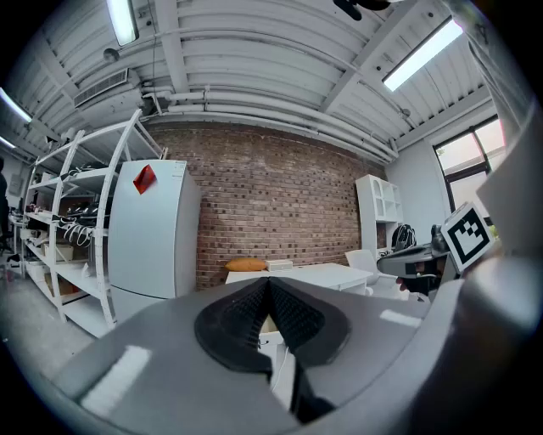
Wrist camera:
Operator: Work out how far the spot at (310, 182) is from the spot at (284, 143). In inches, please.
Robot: Best guess: 26.3 inches.
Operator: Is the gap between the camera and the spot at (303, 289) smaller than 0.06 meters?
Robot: No
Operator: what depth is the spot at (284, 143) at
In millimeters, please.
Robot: Approximately 1659 millimeters.
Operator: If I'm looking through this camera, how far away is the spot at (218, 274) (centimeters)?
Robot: 119.3 centimeters.
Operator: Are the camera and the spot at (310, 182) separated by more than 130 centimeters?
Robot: Yes
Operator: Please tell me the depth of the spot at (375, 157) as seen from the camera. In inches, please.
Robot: Depth: 82.4 inches.
